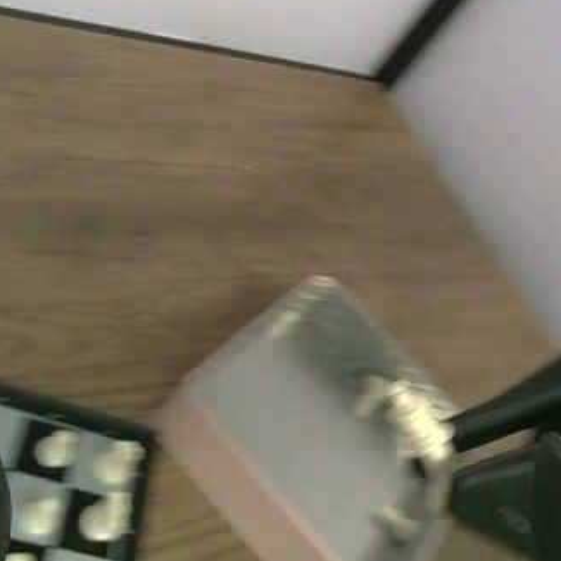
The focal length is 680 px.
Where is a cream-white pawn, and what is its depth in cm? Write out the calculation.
Pixel: (104, 522)
Edge pixels: (80, 516), (130, 516)
Size in the image = 130 − 80 = 50 px
True size ≈ 2.6 cm
Depth = focal length × true size ÷ size in the image = 680 × 2.6 ÷ 50 = 35.4 cm
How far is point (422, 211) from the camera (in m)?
0.745
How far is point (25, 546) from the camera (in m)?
0.323
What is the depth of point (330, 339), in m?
0.529
